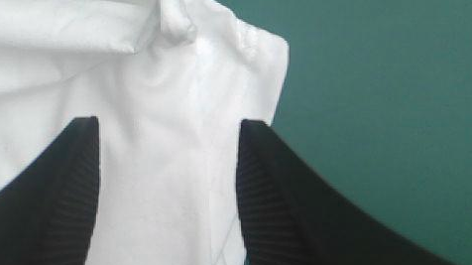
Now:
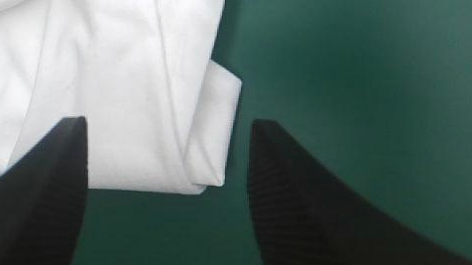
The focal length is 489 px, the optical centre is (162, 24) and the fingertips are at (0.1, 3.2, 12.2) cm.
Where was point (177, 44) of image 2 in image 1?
[219, 157]
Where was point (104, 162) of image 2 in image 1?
out of view
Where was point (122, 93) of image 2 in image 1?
[156, 205]
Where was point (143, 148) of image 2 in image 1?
out of view
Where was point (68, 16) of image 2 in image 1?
[97, 112]
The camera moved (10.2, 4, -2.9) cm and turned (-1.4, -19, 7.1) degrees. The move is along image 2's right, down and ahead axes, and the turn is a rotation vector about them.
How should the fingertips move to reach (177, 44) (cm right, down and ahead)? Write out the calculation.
Same point in image 1: (219, 157)
Lens distortion: small
Without the rotation = (219, 157) rotated by (1.4, 19, -7.1) degrees = (413, 138)
Shift in x = 413 − 177 = 236 px
Pixels from centre = 413 − 162 = 251 px
Depth = (focal length × move right − pixels from centre × move ahead) / shift = (489 × 10.2 − 251 × (-2.9)) / 236 = (4987.8 − (-727.9)) / 236 = 5715.7 / 236 = 24.2 cm
Right of the camera = (x − centre x) × depth / focal length = (177 − 162) × 24.2 / 489 = 0.7 cm
Down from the camera = (y − centre y) × depth / focal length = (44 − 24) × 24.2 / 489 = 1.0 cm
From the fingertips = (right, down, depth) − fingertips = (0.7, 1.0, 24.2) − (0.1, 3.2, 12.2) = (0.6, -2.2, 12.0) cm
Between the fingers? no
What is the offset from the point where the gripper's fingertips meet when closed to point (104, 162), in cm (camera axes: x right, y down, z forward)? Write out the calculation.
Same point in image 1: out of view, so can't triangulate
Estimated depth ≈ 25.9 cm
Right of the camera = (x − centre x) × depth / focal length = (104 − 162) × 25.9 / 489 = -3.1 cm
Down from the camera = (y − centre y) × depth / focal length = (162 − 24) × 25.9 / 489 = 7.3 cm
From the fingertips = (right, down, depth) − fingertips = (-3.1, 7.3, 25.9) − (0.1, 3.2, 12.2) = (-3.2, 4.1, 13.7) cm
Between the fingers? no
